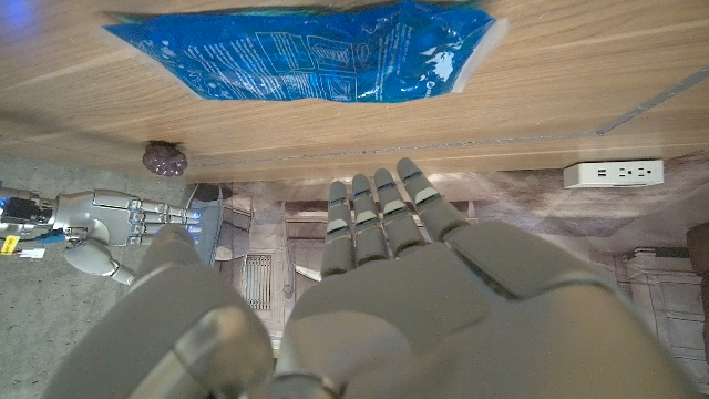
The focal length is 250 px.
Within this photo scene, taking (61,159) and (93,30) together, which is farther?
(61,159)

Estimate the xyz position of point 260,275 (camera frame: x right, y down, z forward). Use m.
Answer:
(-0.325, 0.238, 0.915)

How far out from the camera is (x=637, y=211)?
55.6 centimetres

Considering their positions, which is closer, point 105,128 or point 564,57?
point 564,57

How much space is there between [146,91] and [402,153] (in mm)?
421

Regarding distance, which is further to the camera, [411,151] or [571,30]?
[411,151]

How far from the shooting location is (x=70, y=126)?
16.78 inches

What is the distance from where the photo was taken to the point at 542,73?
0.777 ft

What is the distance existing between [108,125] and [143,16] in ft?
1.117

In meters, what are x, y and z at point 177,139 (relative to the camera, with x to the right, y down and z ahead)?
(-0.329, -0.117, 0.477)

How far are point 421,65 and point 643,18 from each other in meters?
0.147

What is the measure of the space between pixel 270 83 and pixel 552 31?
23.4cm

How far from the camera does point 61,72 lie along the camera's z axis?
263 millimetres

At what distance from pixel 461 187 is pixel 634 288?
40.2 centimetres

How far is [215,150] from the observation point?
0.548m

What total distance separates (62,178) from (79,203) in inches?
22.33

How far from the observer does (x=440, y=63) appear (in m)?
0.201

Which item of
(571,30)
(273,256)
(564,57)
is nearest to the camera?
(571,30)

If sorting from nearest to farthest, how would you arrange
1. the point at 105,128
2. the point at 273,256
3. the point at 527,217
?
the point at 105,128 → the point at 527,217 → the point at 273,256

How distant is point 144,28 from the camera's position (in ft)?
0.604

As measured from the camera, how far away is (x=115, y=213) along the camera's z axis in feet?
1.412

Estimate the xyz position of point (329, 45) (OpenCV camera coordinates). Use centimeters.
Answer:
(-1.5, -11.1, 18.8)

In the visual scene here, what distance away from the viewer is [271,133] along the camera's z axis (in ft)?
1.406
